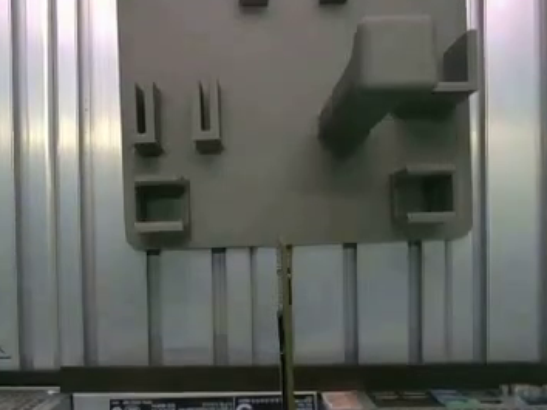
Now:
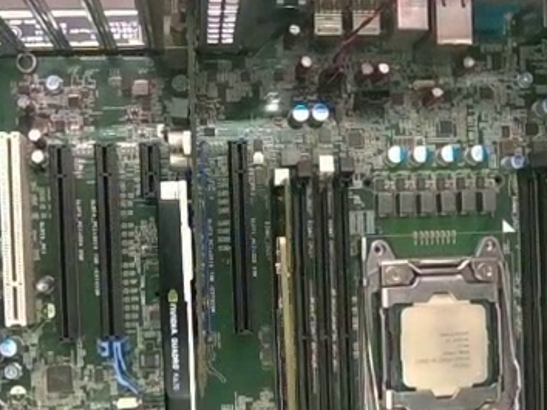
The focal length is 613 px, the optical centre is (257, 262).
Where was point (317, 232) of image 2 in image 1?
out of view
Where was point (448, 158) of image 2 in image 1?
out of view
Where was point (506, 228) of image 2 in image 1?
out of view
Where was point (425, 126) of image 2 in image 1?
out of view
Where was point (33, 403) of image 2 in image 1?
out of view
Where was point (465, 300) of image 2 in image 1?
out of view
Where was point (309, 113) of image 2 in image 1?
out of view
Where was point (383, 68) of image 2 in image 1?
out of view
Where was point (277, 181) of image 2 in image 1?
out of view
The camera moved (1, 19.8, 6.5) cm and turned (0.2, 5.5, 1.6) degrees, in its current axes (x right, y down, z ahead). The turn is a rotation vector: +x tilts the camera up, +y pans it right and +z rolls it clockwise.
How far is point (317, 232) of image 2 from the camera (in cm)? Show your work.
In image 1: out of view, so can't triangulate
Estimated depth ≈ 29.2 cm
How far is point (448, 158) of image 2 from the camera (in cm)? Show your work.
In image 1: out of view, so can't triangulate
Estimated depth ≈ 29.3 cm
